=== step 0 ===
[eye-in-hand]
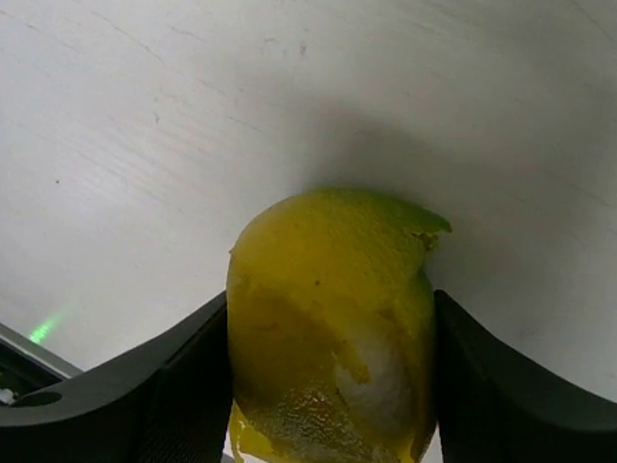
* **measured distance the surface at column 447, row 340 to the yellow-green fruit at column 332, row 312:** 2.7 cm.
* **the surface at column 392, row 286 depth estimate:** 11.3 cm.
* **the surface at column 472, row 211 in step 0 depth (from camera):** 13.2 cm.
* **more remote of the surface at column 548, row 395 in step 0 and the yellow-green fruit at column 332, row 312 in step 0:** The yellow-green fruit at column 332, row 312 in step 0.
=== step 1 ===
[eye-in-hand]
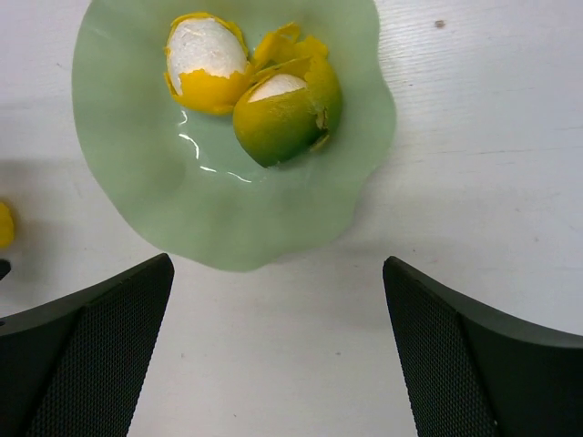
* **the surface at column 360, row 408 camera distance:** 34.4 cm.
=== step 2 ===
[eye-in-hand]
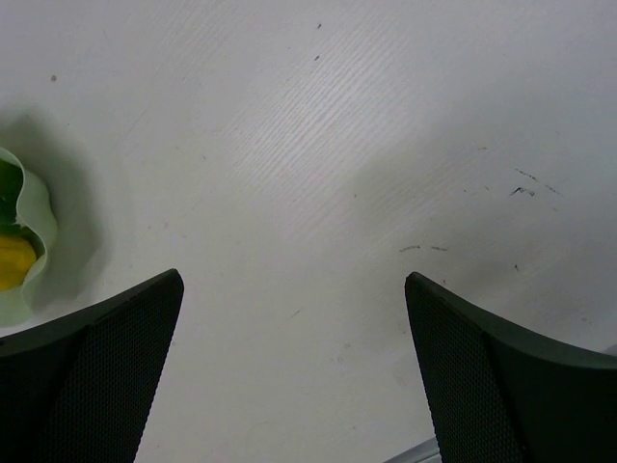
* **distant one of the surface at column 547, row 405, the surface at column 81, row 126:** The surface at column 81, row 126.
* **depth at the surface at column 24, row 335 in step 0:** 34.0 cm.
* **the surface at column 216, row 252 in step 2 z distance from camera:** 34.6 cm.
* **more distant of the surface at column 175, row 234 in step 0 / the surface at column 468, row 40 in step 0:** The surface at column 175, row 234 in step 0.
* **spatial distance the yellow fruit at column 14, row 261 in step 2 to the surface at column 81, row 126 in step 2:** 16.1 cm.
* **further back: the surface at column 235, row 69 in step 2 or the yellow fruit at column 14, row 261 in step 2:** The yellow fruit at column 14, row 261 in step 2.
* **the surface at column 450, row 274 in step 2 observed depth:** 28.5 cm.
